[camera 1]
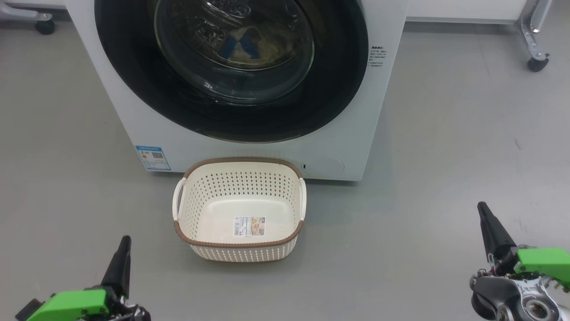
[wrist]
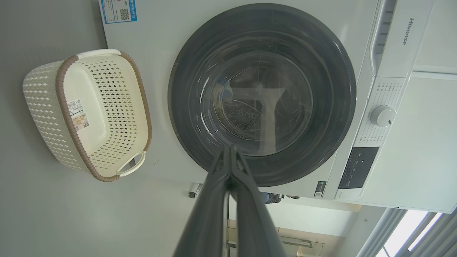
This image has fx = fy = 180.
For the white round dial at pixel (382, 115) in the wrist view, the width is 5.1 centimetres.
